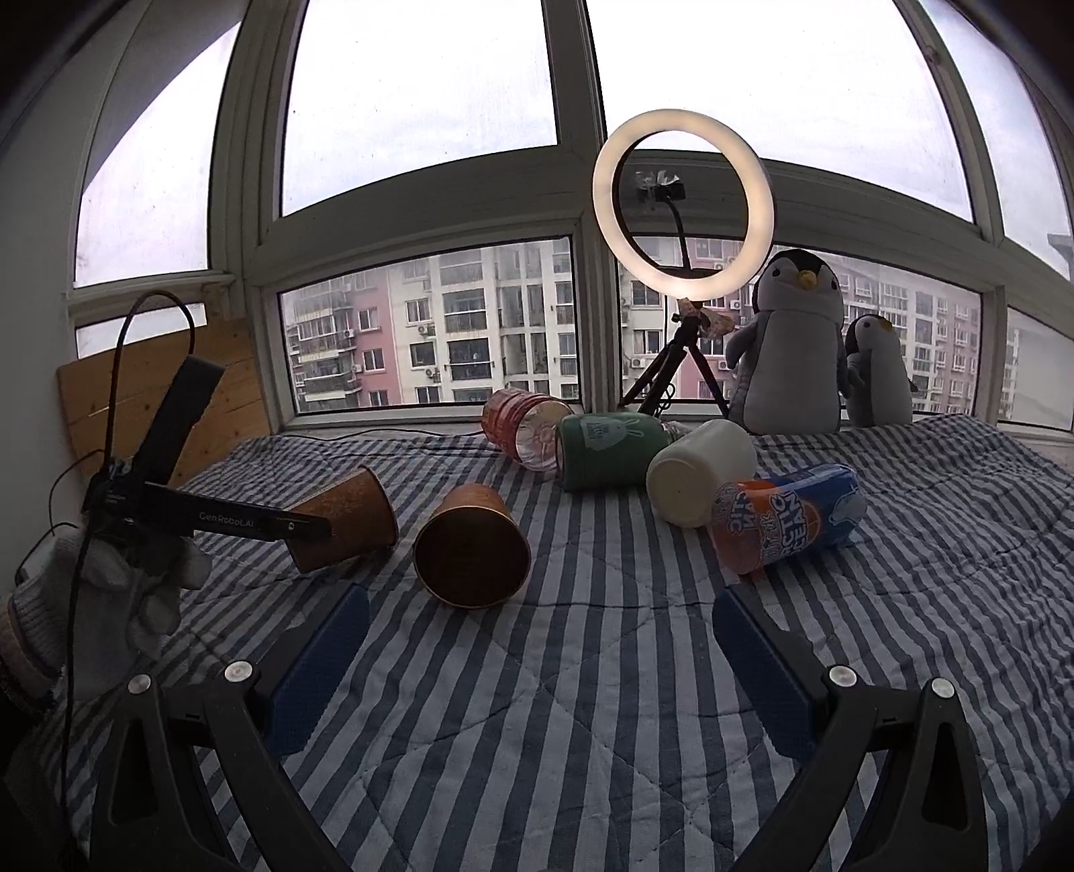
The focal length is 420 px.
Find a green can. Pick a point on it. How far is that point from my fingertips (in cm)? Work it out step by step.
Where the fingertips would meet: at (541, 580), depth ≈ 12.9 cm
Green can: at (609, 449), depth ≈ 39.3 cm
Forward = object depth − fingertip depth = 39.3 − 12.9 = 26.4 cm
Right of the fingertips ≈ 6.8 cm
Down from the fingertips ≈ -5.2 cm
Distance = √(forward² + right² + down²) = √(26.4² + 6.8² + (-5.2)²) = 27.8 cm
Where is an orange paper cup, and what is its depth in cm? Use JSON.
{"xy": [471, 552], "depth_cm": 28.6}
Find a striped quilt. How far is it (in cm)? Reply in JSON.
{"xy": [576, 725], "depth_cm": 17.3}
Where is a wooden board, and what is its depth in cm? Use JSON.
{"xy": [233, 416], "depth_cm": 66.8}
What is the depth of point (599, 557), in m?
0.309
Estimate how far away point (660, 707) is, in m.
0.176
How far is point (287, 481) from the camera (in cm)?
49.7
